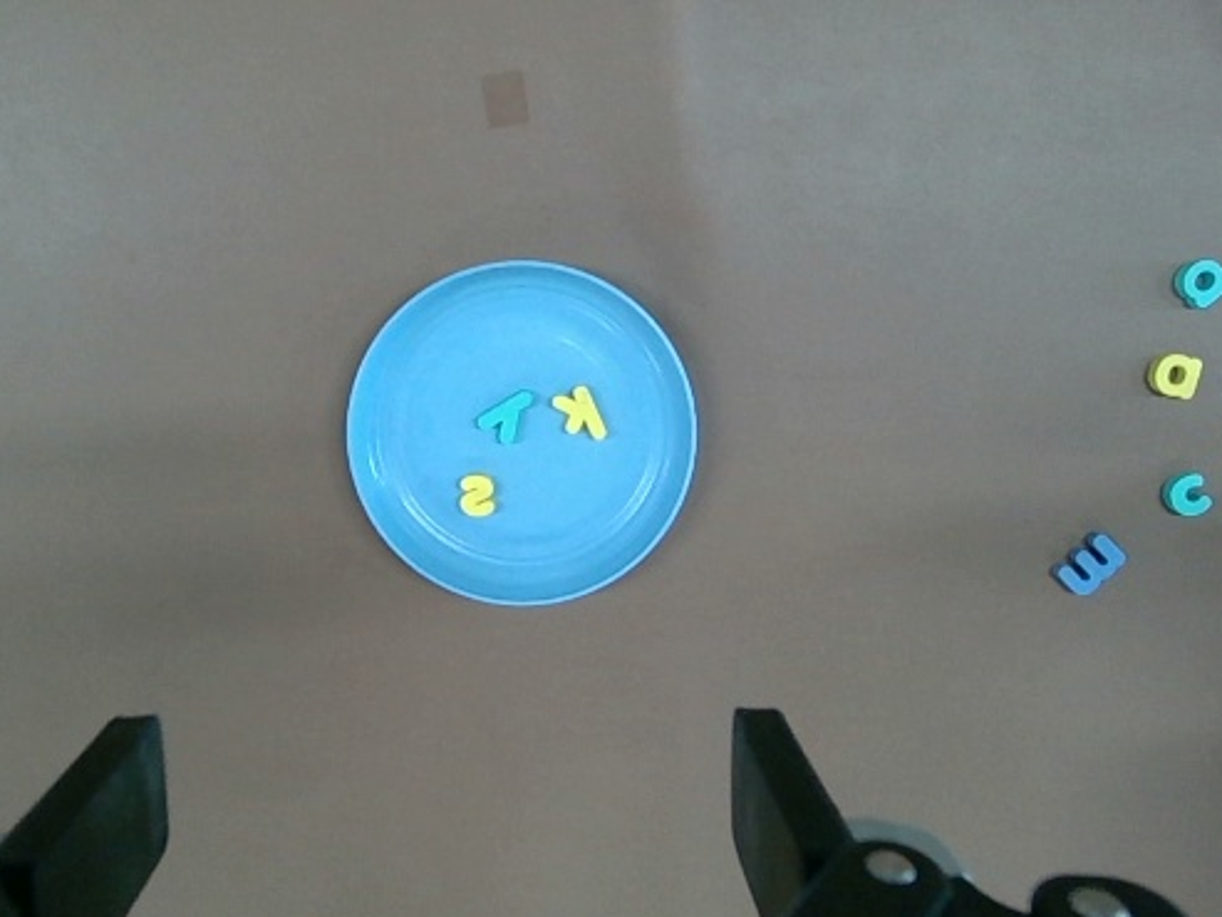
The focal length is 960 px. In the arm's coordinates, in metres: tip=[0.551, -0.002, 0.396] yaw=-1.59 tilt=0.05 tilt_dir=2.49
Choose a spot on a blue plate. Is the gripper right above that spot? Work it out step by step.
Blue plate: at (464, 375)
Where the gripper would land: (515, 389)
Gap right in the picture: about -0.030 m
Gap up in the picture: about 0.008 m
Picture right, in the arm's axes = (cos(yaw), sin(yaw)) = (cos(-1.59), sin(-1.59)) = (-0.019, -1.000)
Picture up, in the arm's axes = (-sin(yaw), cos(yaw)) = (1.000, -0.019)
Move = gap right * picture right + gap up * picture up = -0.030 * (-0.019, -1.000) + 0.008 * (1.000, -0.019) = (0.009, 0.030) m
New position = tip + move = (0.551, -0.002) + (0.009, 0.030) = (0.560, 0.028) m
Length of the move = sqrt(0.009^2 + 0.030^2) = 0.031 m
Lined up (within 0.02 m)? 0.031 >= 0.02, so no
